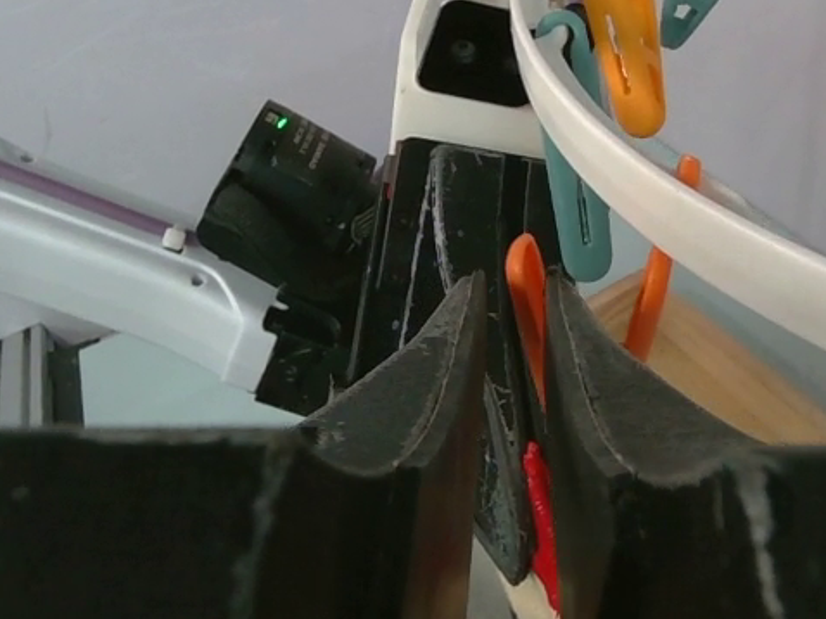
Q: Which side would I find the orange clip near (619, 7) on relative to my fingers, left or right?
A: right
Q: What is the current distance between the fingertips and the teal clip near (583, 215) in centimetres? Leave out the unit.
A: 8.3
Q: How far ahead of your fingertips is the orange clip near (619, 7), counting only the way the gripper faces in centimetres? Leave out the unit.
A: 11.7
